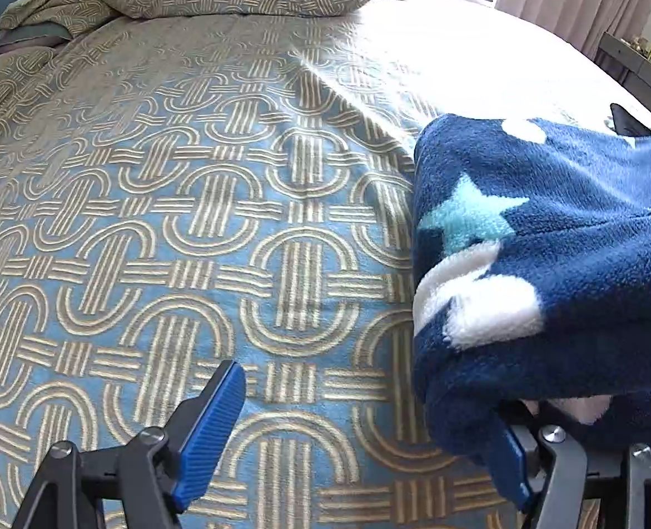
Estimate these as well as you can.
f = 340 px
> If I'm looking through this camera, how far away is the spot at pixel (x=236, y=351), in cm?
16.4
> How far is the spot at pixel (x=587, y=183) from where the picture was taken, in cm?
9.5
> From this vantage point, how far off is the spot at pixel (x=282, y=50), in cm?
38.2
> Tell me how far it is between the spot at pixel (x=236, y=351) and the spot at pixel (x=282, y=50). Use cm.
38.8
